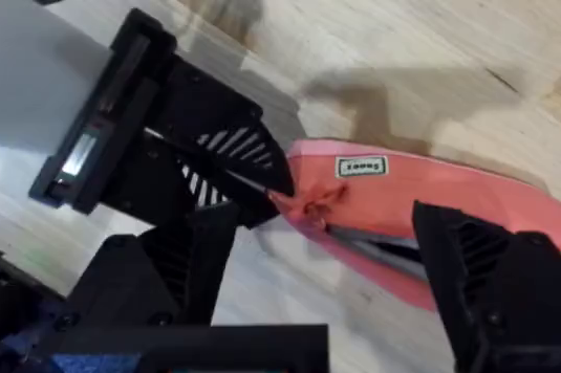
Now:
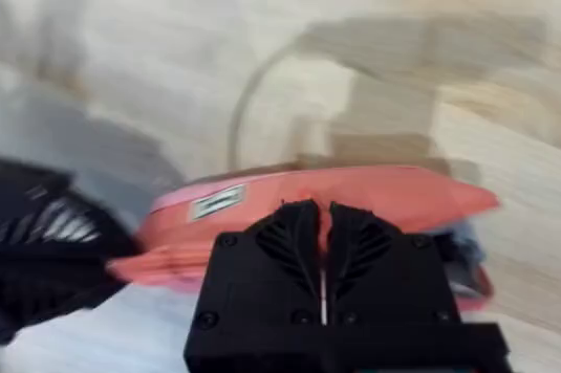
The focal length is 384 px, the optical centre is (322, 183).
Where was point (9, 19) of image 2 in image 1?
out of view
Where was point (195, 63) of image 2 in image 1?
[357, 42]
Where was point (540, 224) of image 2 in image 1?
out of view
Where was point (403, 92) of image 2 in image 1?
[536, 111]
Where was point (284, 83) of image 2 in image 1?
[432, 78]
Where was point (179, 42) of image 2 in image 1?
[349, 20]
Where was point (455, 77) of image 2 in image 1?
out of view
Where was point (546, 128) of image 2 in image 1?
out of view
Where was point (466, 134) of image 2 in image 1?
out of view
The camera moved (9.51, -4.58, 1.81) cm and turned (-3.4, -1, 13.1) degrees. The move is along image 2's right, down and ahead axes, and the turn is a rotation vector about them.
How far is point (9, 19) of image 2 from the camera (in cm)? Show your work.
Match in image 1: out of view, so can't triangulate
Depth by eye ~ 26.9 cm
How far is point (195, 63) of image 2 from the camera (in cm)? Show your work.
Match in image 1: (357, 42)
Lens distortion: small
With the camera's turn undone = (357, 42) rotated by (3.4, 1, -13.1) degrees = (328, 10)
Disparity in x = 328 - 195 = 133 px
Pixels from centre = 328 - 322 = 6 px
Depth = (focal length * move right - pixels from centre * move ahead) / disparity = (384 * 9.51 - 6 * 1.81) / 133 = (3651.84 - 10.86) / 133 = 3640.98 / 133 = 27.4 cm
